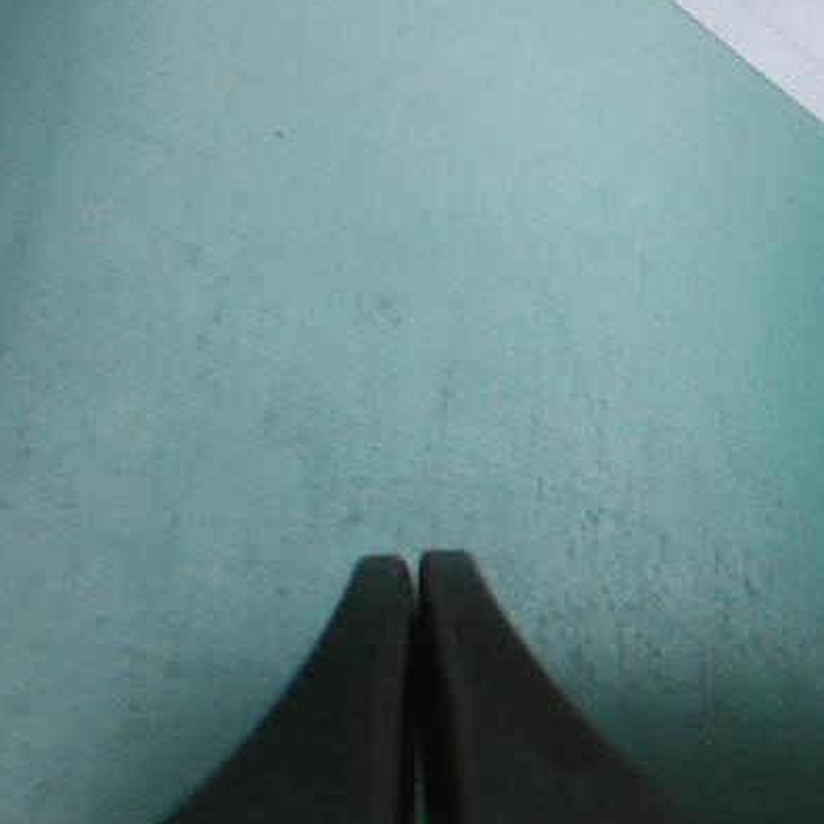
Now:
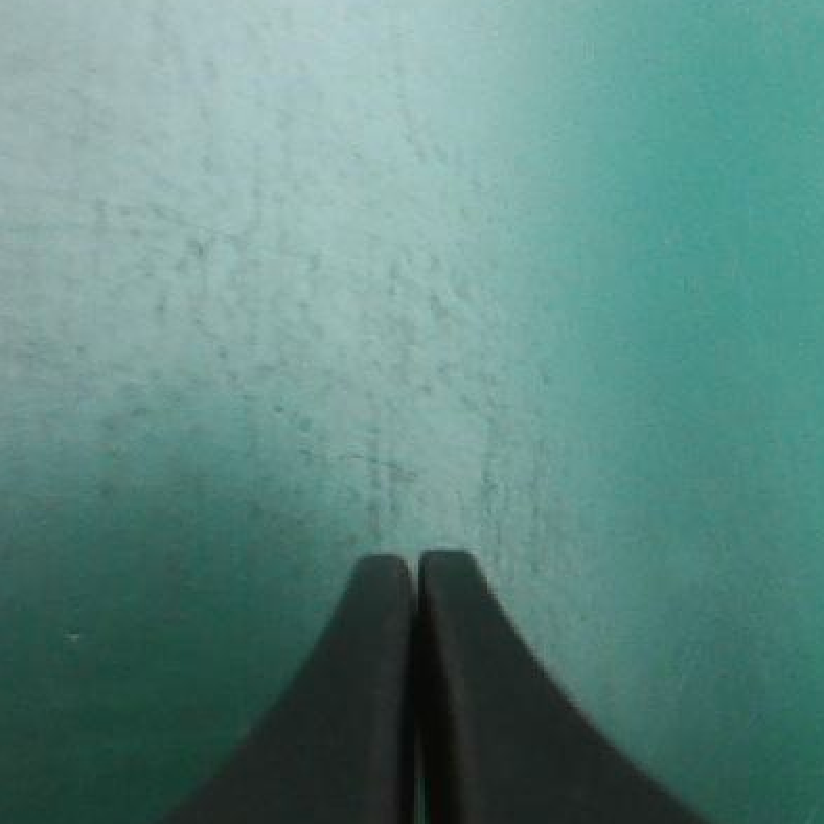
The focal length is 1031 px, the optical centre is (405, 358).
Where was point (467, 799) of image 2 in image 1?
on the gripper
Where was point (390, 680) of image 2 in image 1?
on the gripper
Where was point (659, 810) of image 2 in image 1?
on the gripper
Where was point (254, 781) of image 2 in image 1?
on the gripper
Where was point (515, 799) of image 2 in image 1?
on the gripper
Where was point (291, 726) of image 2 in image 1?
on the gripper
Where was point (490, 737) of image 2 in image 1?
on the gripper
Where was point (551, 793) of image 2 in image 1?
on the gripper
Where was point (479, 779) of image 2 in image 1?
on the gripper
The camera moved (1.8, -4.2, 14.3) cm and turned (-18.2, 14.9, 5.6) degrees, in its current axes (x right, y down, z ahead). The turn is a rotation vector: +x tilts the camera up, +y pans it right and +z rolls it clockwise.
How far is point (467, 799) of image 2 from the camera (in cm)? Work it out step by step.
Same point in image 1: it moves with the camera, so can't triangulate
Depth by eye ≈ 7.2 cm
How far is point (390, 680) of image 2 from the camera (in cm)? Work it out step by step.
Same point in image 1: it moves with the camera, so can't triangulate
Depth by eye ≈ 8.9 cm
